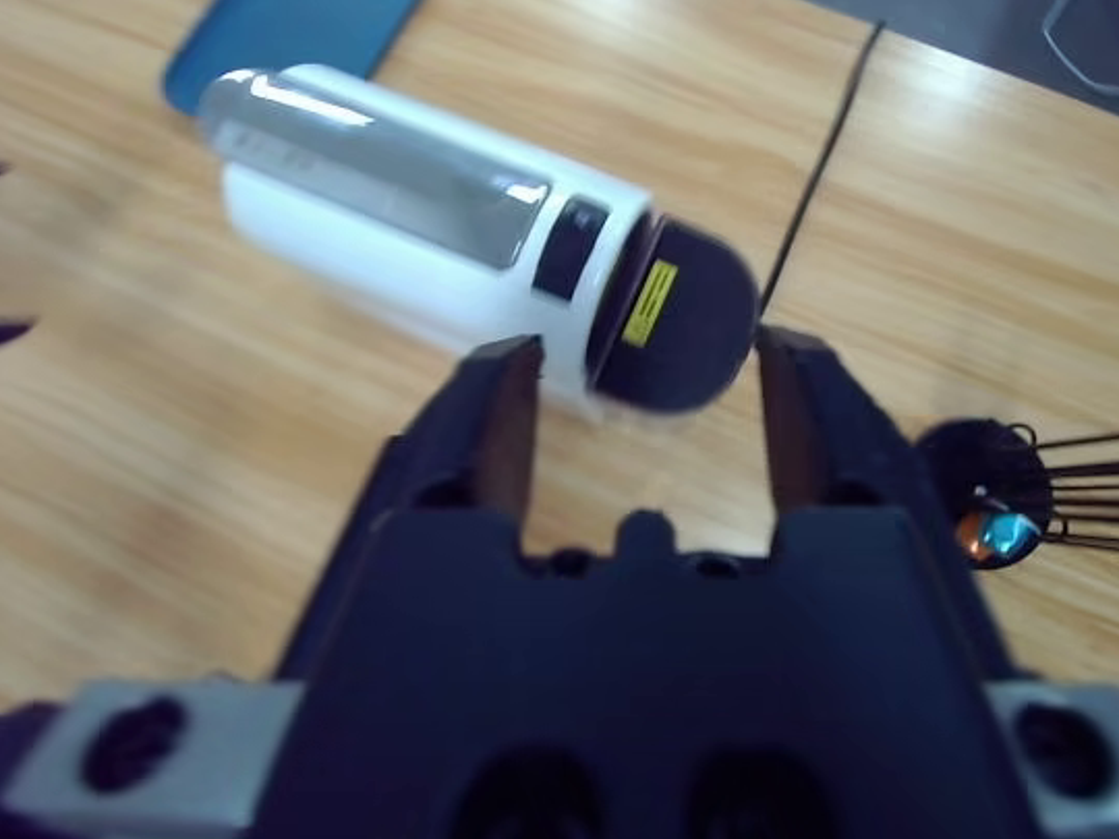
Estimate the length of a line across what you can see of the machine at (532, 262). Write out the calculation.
Real size ≈ 28.3 cm
Edges: (199, 107), (742, 360)
Size in the image = √((742 - 199)² + (360 - 107)²) = 599 px
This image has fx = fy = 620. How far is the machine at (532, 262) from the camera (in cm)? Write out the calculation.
Distance = focal length · real size / size in the image = 620 · 28.3 / 599 = 29.3 cm
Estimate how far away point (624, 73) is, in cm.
53.6
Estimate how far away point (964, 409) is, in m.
0.481
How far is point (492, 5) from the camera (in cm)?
54.9
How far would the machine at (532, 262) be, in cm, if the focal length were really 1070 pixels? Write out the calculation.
Distance = focal length · real size / size in the image = 1070 · 28.3 / 599 = 50.6 cm
